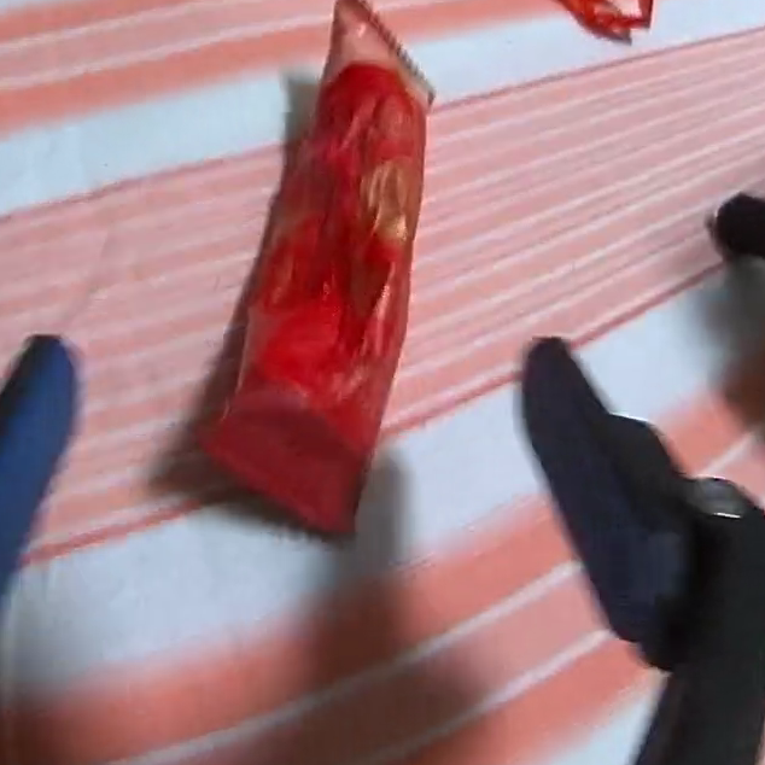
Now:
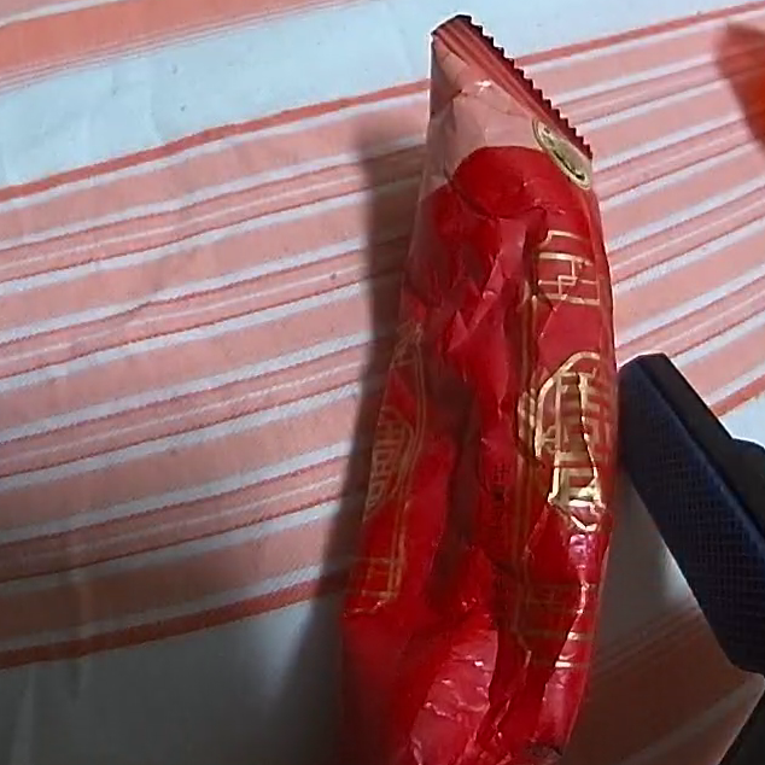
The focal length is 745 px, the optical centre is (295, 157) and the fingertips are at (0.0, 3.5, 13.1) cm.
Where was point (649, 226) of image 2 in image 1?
[457, 246]
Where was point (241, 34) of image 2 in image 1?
[148, 107]
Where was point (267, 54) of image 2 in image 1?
[167, 123]
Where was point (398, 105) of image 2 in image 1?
[264, 164]
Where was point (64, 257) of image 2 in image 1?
[22, 273]
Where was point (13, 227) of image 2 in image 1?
out of view
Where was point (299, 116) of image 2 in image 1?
[191, 171]
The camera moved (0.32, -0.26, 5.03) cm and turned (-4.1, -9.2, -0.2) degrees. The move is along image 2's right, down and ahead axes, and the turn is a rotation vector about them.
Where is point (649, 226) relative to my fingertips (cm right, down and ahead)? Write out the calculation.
In image 1: (457, 246)
Lens distortion: too large to triangulate
Estimated depth: about 12.7 cm
Right of the camera: about 6.6 cm
Down from the camera: about 1.3 cm
Offset = (right, down, depth) - fingertips = (6.6, 1.3, 12.7) - (0.0, 3.5, 13.1) = (6.6, -2.2, -0.4) cm
Between the fingers? no
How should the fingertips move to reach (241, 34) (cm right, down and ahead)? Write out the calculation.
In image 1: (148, 107)
Lens distortion: too large to triangulate
Estimated depth: about 15.4 cm
Right of the camera = (x - centre x) * depth / focal length = (241 - 295) * 15.4 / 745 = -1.1 cm
Down from the camera = (y - centre y) * depth / focal length = (34 - 157) * 15.4 / 745 = -2.5 cm
Offset = (right, down, depth) - fingertips = (-1.1, -2.5, 15.4) - (0.0, 3.5, 13.1) = (-1.1, -6.0, 2.3) cm
Between the fingers? no
